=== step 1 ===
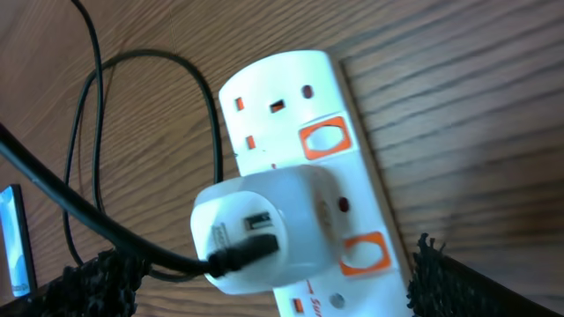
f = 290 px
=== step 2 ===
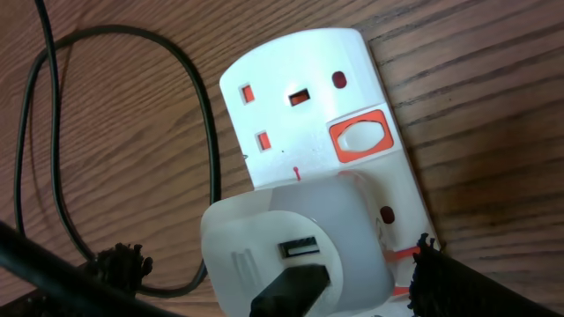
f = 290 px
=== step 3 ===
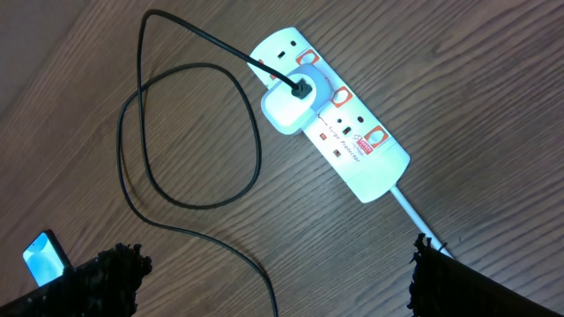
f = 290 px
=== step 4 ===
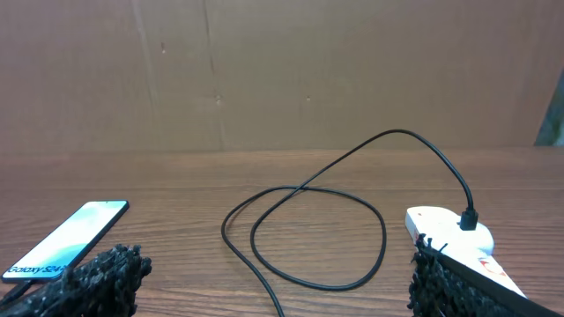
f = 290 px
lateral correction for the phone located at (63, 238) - 29.9cm left
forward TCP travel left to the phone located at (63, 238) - 23.5cm
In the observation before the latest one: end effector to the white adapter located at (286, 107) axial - 19.7cm
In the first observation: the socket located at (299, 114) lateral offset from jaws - 1.0cm right
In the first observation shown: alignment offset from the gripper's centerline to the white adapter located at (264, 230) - 0.6cm left and 0.0cm up
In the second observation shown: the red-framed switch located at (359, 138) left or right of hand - right
